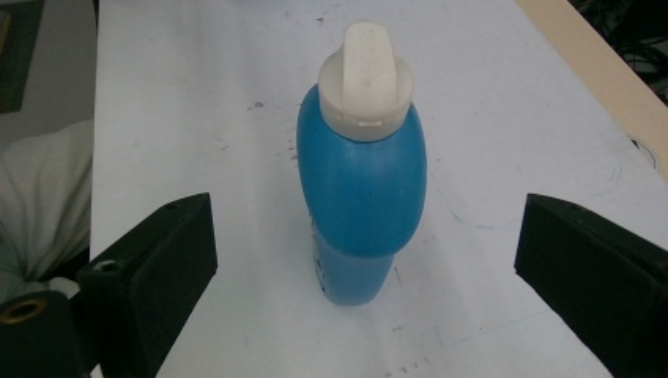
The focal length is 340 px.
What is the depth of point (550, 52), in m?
0.38
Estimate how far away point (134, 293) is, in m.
0.06
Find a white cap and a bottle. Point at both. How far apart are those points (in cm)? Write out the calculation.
White cap: at (364, 81), depth ≈ 10.7 cm
Bottle: at (359, 139), depth ≈ 12.0 cm
Gap across the image ≈ 1.7 cm
Depth gap = 12.0 - 10.7 = 1.3 cm
Distance = sqrt(gap across the image^2 + depth gap^2) = sqrt(1.7^2 + 1.3^2) = 2.1 cm
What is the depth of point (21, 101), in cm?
119.3
